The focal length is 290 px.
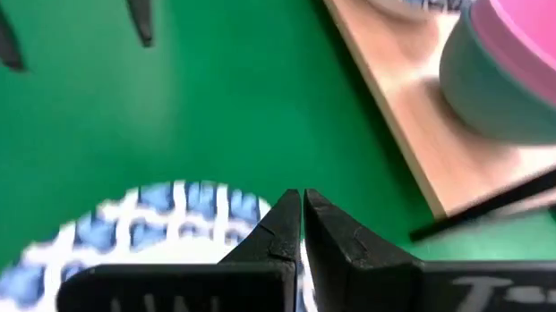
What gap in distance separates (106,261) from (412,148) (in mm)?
232

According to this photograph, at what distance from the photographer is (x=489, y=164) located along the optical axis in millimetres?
254

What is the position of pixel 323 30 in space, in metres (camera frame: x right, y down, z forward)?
(0.059, -0.163, 0.380)

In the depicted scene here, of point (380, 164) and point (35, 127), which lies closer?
point (35, 127)

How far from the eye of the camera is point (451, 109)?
0.917 ft

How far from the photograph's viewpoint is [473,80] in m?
0.222

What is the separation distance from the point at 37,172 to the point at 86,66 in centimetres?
10.8

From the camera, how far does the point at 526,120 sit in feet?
0.680

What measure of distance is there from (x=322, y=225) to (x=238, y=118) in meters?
0.207

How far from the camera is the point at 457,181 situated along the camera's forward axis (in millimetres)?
234

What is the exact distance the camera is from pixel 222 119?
26.7cm

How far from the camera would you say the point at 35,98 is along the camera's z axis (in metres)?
0.234

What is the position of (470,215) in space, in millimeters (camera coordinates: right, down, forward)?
(130, 40, 195)

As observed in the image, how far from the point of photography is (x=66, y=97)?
0.242 meters

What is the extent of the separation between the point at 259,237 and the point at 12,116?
25.4 cm

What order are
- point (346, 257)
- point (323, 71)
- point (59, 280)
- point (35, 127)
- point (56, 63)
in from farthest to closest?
point (323, 71)
point (56, 63)
point (35, 127)
point (59, 280)
point (346, 257)

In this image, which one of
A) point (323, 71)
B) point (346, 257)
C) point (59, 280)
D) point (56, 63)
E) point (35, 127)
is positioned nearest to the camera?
point (346, 257)

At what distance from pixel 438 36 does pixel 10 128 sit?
42.8 cm

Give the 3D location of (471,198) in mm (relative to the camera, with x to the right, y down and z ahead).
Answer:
(154, 33, 229)

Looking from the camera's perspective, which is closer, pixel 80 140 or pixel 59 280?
pixel 59 280

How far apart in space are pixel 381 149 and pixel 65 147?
0.274 meters

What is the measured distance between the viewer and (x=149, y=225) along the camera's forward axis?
0.179m

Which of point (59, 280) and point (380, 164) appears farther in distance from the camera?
point (380, 164)
